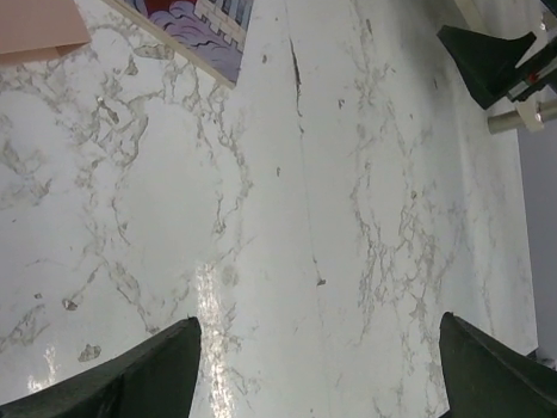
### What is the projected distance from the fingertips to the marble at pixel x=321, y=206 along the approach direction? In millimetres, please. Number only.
187

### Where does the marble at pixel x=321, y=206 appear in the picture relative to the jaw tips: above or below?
above

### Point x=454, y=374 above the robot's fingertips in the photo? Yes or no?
no

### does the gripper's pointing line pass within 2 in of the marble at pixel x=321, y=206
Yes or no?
no

